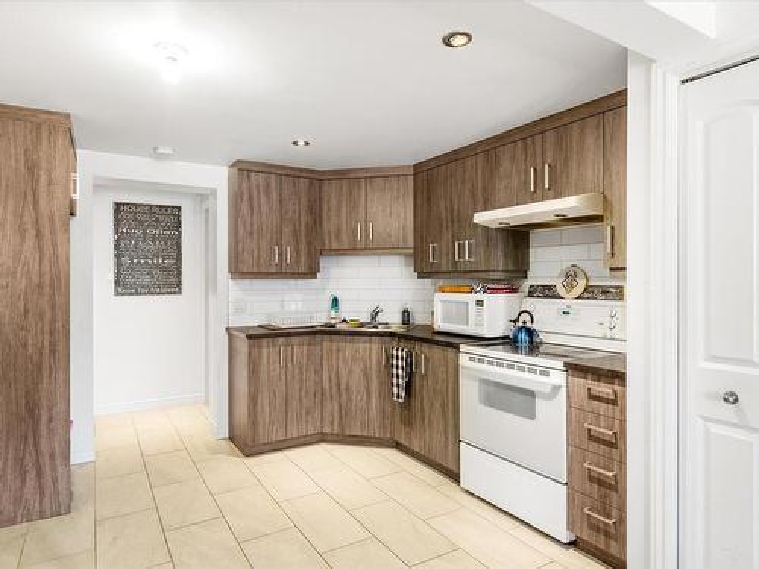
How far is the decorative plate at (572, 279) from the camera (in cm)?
307.2
